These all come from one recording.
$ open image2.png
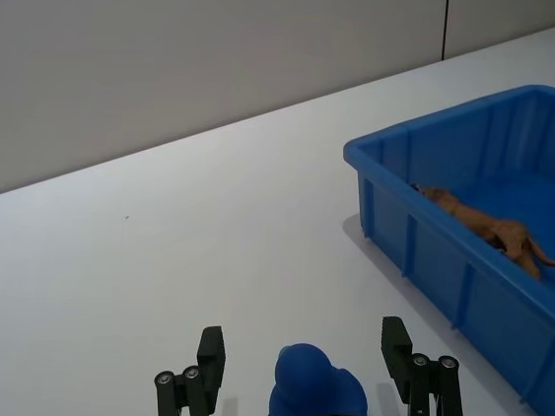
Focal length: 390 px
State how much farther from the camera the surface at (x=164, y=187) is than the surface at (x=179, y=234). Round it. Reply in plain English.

I'd say 6 cm.

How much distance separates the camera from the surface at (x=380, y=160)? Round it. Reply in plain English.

26 cm.

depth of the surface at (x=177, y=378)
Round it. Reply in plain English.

The depth is 16 cm.

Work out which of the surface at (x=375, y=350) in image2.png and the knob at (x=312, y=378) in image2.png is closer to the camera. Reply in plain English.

The knob at (x=312, y=378) in image2.png is closest.

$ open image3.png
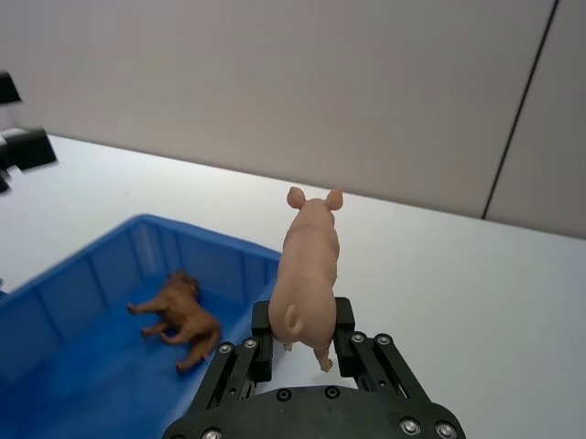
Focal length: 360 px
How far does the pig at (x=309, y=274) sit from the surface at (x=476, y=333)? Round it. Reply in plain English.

Best guess: 26 cm.

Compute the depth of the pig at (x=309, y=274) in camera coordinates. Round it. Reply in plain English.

Roughly 15 cm from the viewpoint.

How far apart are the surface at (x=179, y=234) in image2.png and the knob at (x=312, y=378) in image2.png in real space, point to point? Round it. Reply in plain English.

Just about 19 cm.

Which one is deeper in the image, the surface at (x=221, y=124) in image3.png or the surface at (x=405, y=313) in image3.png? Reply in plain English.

That would be the surface at (x=221, y=124) in image3.png.

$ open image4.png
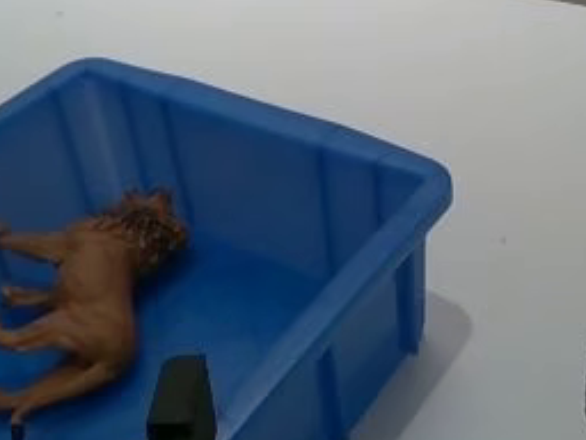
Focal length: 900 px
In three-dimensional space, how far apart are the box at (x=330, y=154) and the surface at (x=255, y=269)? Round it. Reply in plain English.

They're about 7 cm apart.

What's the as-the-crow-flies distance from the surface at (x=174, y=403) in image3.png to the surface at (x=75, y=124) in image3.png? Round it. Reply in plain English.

It comes to 65 cm.

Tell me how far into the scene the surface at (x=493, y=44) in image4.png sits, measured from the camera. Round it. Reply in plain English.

Estimated at 50 cm.

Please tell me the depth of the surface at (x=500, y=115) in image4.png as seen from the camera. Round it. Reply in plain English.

45 cm or so.

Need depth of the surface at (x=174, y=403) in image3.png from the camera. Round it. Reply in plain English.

Around 27 cm.

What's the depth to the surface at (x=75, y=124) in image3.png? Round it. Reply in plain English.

About 72 cm from the camera.

